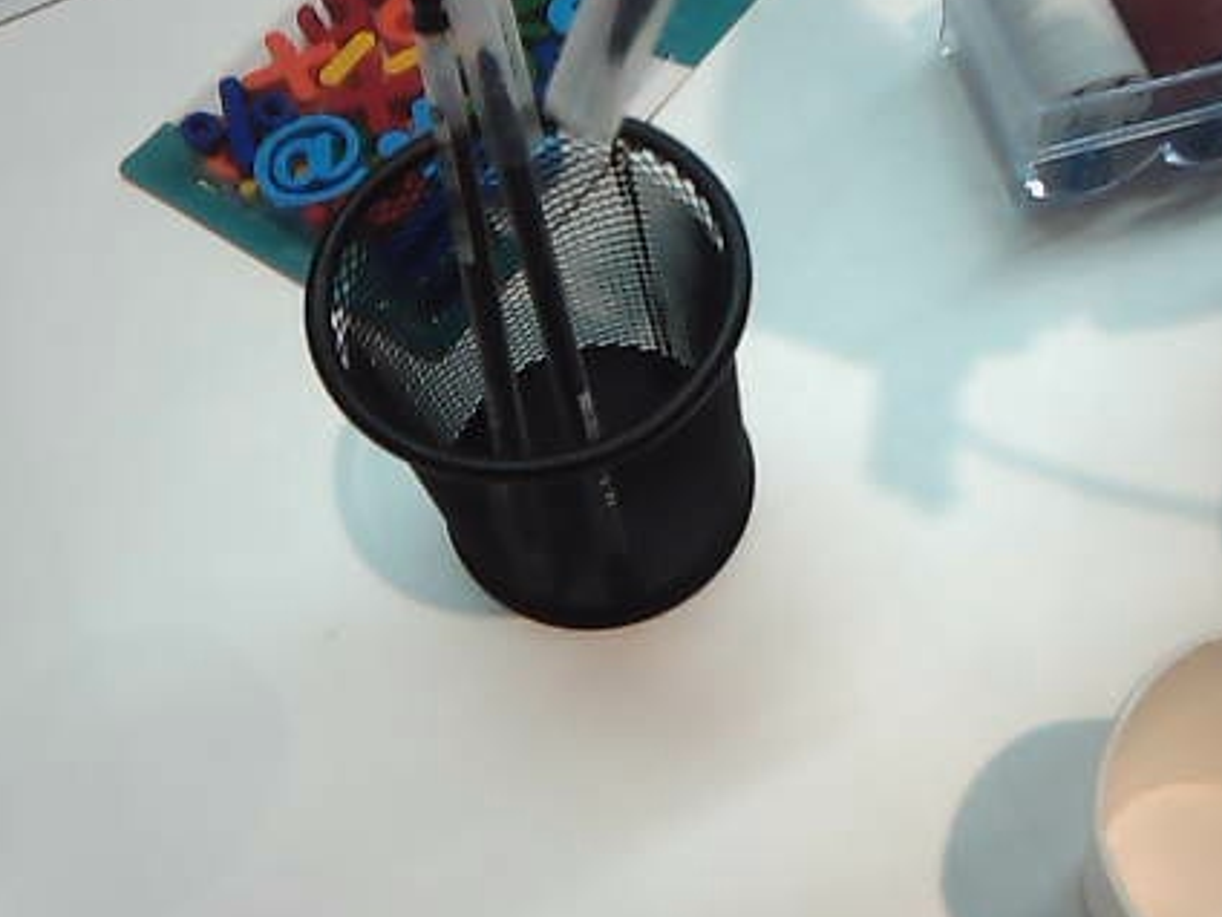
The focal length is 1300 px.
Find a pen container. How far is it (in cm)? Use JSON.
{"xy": [595, 529], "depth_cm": 30.8}
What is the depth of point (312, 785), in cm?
32.1
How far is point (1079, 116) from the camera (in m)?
0.35
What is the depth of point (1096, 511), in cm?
34.0
